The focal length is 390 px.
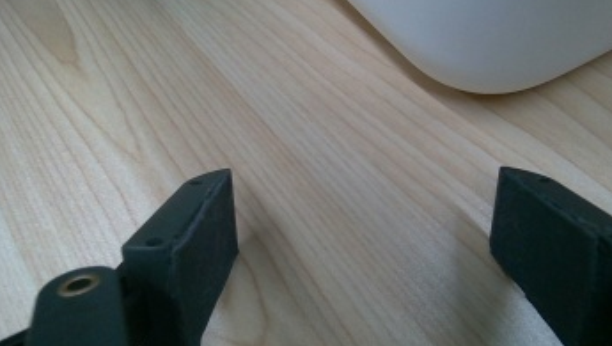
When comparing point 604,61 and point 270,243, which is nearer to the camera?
point 270,243

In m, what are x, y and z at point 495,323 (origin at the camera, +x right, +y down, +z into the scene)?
(0.047, 0.038, 0.093)

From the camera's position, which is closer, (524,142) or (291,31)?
(524,142)

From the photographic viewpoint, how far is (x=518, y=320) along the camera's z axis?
9.3 cm

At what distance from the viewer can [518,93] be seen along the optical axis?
0.418 feet

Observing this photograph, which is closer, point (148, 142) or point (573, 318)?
point (573, 318)

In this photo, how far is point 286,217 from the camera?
0.363ft

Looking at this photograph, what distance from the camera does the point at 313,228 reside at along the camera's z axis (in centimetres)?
10.9

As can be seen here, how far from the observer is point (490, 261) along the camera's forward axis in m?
0.101

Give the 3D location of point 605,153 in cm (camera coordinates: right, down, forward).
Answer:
(9.4, -0.6, 11.4)

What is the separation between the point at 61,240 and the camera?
11.1cm

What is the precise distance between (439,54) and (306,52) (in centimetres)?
5.0

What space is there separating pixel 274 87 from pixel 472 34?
2.59 inches

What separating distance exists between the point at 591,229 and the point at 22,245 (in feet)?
0.443

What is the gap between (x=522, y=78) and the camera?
4.46 inches

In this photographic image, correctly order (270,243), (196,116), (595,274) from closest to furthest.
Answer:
(595,274)
(270,243)
(196,116)

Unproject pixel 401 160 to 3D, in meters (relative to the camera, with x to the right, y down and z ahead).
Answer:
(0.030, -0.004, 0.117)

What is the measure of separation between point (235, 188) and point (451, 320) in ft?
0.229

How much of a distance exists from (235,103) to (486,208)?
0.086 meters

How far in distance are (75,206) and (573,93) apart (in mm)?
164

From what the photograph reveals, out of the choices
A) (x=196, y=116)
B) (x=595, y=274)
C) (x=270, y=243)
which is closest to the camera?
(x=595, y=274)

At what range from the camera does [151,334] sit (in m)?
0.064

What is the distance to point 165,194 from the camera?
0.382 ft
